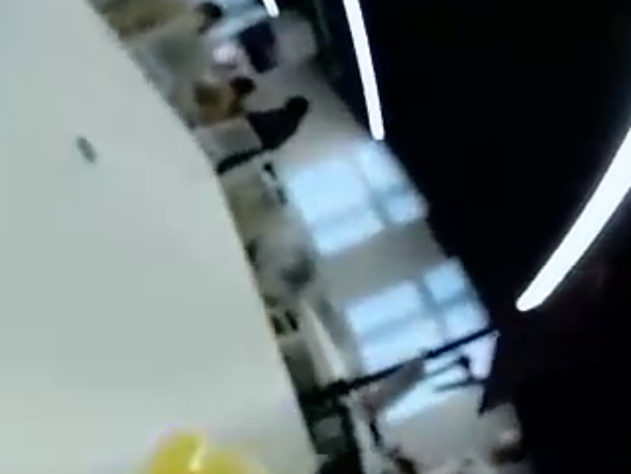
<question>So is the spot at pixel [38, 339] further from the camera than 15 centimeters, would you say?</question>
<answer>yes</answer>
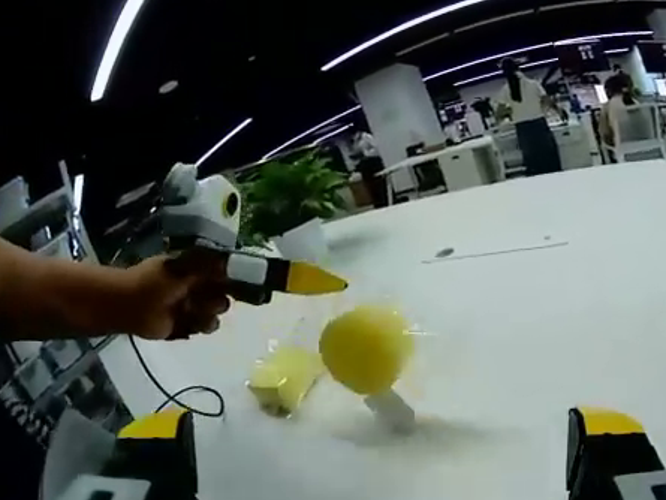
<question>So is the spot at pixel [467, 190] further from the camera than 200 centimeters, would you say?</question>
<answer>no</answer>
